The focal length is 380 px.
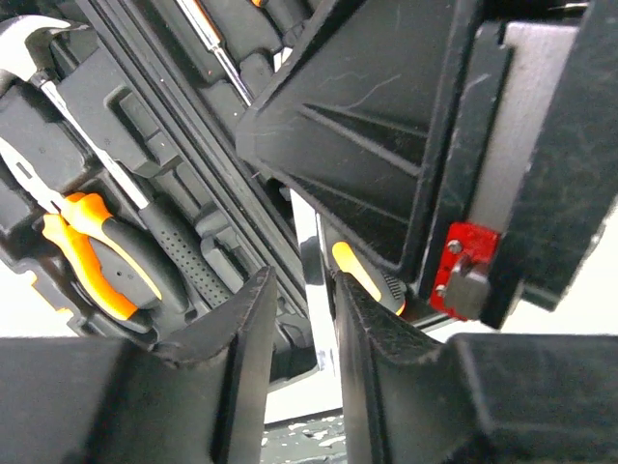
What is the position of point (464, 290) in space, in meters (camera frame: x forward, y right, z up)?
(0.061, 0.025, -0.009)

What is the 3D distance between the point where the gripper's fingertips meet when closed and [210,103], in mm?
95

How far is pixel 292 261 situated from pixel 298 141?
11.0cm

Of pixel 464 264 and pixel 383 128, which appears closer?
pixel 464 264

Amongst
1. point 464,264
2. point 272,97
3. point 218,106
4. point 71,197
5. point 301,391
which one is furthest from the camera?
point 301,391

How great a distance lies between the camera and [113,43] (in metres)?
0.166

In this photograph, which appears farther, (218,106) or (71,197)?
(71,197)

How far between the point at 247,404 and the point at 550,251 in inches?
2.53

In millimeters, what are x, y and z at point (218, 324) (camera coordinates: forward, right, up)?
(89, -21, -21)

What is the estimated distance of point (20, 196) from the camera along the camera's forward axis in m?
0.213

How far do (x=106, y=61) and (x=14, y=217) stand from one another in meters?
0.113

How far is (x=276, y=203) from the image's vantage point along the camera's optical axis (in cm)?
19.4

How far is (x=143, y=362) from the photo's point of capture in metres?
0.038

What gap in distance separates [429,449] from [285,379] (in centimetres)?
20.8

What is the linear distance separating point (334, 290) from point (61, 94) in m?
0.165

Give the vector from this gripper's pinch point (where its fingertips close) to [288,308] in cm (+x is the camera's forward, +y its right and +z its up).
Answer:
(7.3, -1.0, -2.7)

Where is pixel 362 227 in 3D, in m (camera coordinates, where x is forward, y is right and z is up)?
(0.088, 0.012, 0.001)

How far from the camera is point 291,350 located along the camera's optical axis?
25.5cm

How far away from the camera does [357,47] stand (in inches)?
3.12

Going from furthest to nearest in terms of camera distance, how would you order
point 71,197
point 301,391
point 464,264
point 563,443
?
point 301,391 → point 71,197 → point 464,264 → point 563,443

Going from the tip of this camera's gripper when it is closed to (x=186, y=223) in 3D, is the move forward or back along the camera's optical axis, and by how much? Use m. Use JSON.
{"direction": "forward", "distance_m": 0.073}

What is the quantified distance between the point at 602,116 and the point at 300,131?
7.0 centimetres

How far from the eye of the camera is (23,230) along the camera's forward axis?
22.6cm

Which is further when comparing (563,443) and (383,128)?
(383,128)

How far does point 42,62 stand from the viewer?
18.6cm

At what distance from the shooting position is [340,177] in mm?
96

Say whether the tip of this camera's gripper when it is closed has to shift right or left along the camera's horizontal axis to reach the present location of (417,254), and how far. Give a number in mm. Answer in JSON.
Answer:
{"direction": "right", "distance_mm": 23}
